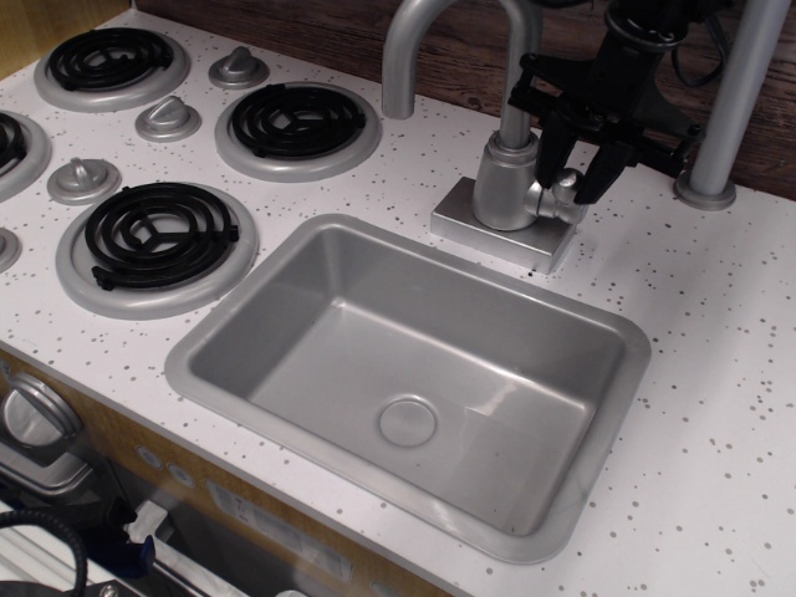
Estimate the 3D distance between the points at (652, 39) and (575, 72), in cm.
5.7
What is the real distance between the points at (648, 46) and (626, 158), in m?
0.067
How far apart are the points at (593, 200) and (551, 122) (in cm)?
5.5
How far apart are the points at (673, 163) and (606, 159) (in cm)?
3.4
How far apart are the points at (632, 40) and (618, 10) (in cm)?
1.8
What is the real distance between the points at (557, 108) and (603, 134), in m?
0.029
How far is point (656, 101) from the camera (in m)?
0.396
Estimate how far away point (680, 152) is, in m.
0.395
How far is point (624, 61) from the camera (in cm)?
36.6
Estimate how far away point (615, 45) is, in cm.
36.2
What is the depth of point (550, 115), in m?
0.414
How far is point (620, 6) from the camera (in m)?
0.353
